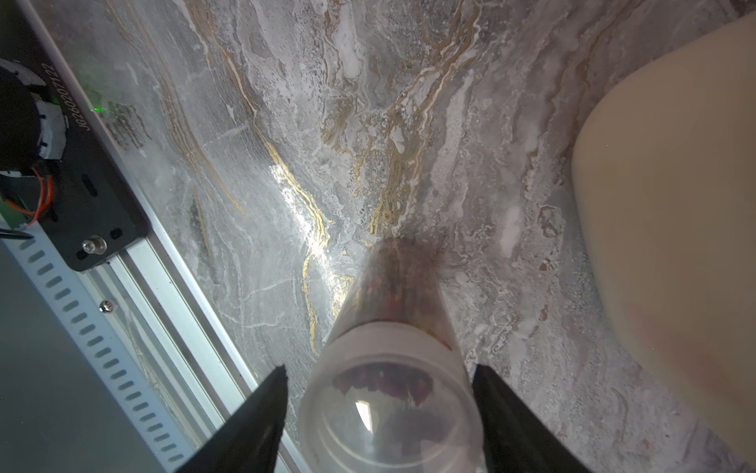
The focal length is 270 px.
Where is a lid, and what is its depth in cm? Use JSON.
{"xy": [390, 414], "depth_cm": 7.5}
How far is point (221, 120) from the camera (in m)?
0.181
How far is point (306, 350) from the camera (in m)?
0.212
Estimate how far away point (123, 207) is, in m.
0.191
